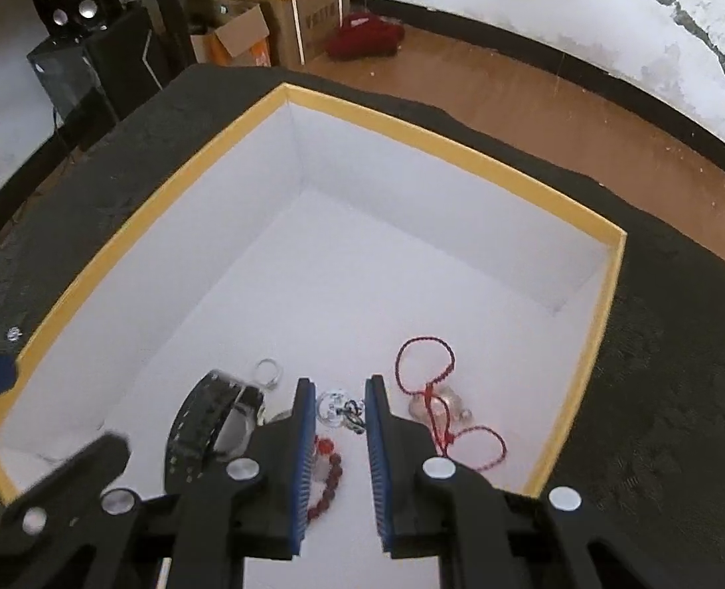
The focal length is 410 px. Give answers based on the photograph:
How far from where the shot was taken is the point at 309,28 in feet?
3.600

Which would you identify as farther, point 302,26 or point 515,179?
point 302,26

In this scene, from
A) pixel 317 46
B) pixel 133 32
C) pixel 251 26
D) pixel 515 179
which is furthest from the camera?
pixel 317 46

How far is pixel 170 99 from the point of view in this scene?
1.384ft

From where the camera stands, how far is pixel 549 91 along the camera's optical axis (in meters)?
1.156

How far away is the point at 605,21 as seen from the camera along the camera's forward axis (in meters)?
0.933

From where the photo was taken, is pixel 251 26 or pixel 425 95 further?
pixel 425 95

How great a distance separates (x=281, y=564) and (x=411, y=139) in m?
0.274

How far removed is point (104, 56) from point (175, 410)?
2.905ft

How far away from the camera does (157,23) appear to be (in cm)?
75.1

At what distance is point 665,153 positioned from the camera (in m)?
1.048

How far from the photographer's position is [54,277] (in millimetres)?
303

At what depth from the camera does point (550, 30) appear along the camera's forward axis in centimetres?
107.6

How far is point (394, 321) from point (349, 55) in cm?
123.0

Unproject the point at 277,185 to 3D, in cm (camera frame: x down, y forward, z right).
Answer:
(-8.5, 30.6, -6.6)

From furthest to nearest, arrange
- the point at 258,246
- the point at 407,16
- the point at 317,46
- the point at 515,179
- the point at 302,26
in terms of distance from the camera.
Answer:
the point at 407,16, the point at 317,46, the point at 302,26, the point at 258,246, the point at 515,179

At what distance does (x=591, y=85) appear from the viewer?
114.8cm

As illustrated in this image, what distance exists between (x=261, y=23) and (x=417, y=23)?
2.266 feet

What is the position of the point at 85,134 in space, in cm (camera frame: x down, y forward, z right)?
(-48.2, 94.2, -82.5)

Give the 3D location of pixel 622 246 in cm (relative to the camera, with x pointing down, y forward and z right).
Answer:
(-2.6, 18.7, 14.1)

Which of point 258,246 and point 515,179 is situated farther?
point 258,246

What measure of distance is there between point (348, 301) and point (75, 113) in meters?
1.117

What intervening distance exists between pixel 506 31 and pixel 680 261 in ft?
4.125
